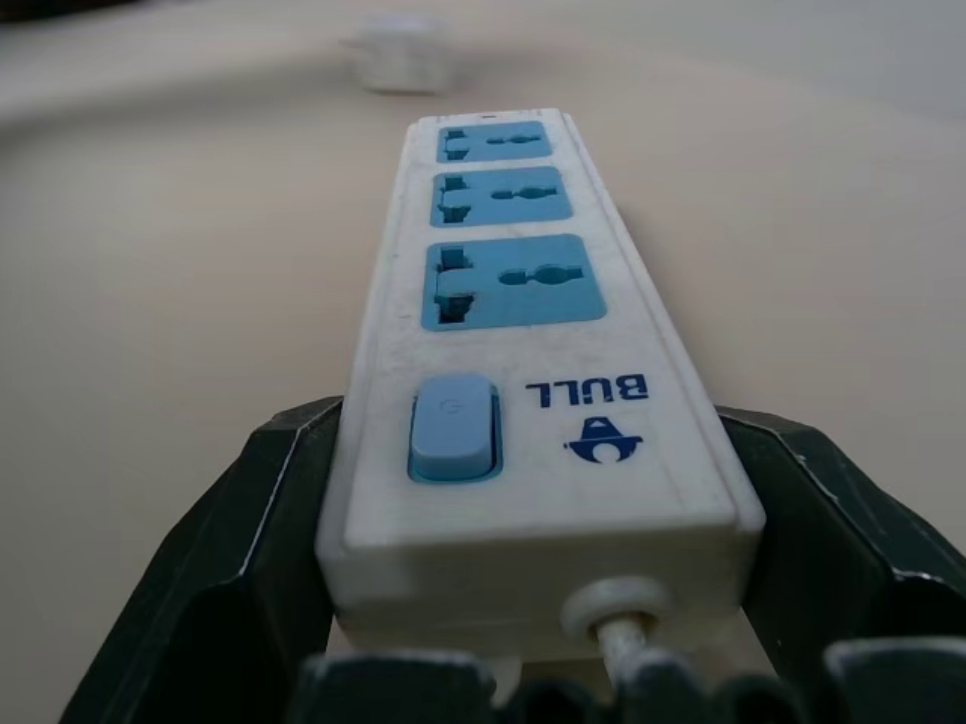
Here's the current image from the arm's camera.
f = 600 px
Query: The power strip at (538, 481) width? Tell me briefly.
Result: That'd be about 5.2 centimeters.
Query: Checking: how far is the power strip at (538, 481) from my camera right now? Tell me briefly.
Result: I'd say 7.2 centimeters.
